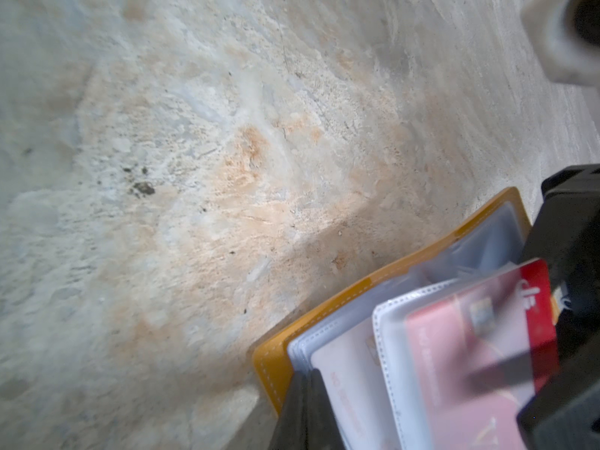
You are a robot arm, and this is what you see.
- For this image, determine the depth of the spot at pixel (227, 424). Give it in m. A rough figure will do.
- 0.08m
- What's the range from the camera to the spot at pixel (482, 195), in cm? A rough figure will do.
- 19cm
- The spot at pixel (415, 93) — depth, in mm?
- 176mm
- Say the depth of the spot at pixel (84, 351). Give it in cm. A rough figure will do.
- 7cm
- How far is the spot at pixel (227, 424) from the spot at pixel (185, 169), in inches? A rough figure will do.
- 3in
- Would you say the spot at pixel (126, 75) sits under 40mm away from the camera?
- no
